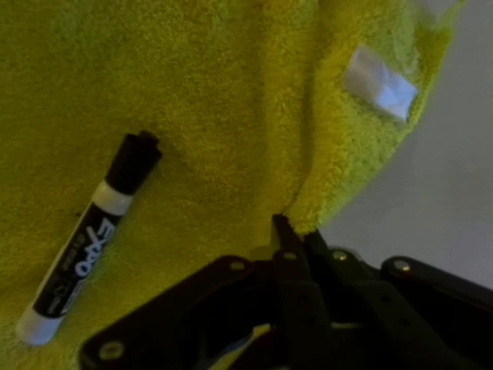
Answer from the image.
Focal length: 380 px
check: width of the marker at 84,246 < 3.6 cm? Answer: Yes
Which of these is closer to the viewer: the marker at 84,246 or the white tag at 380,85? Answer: The white tag
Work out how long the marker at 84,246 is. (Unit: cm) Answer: 11.7 cm
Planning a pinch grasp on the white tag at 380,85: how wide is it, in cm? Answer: 1.6 cm
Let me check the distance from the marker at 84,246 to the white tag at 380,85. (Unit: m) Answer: 0.143 m
